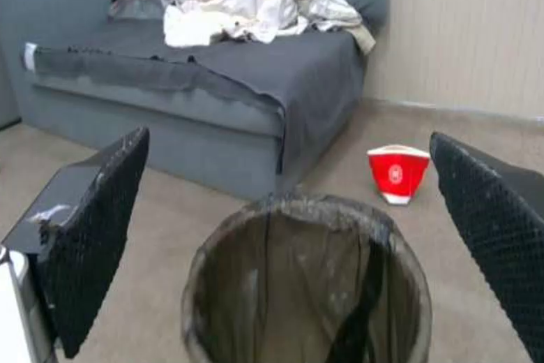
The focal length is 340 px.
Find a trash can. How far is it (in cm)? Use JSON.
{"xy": [304, 282], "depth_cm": 47.1}
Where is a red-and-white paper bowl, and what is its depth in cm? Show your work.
Location: (397, 165)
Edge pixels: (373, 174), (423, 174)
Span in pixels = 423 - 373 = 50 px
True span ≈ 12.2 cm
Depth = focal length * true span / span in pixels = 340 * 12.2 / 50 = 83.0 cm
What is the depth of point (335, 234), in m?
0.43
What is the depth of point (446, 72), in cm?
128.4
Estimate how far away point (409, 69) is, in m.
1.35
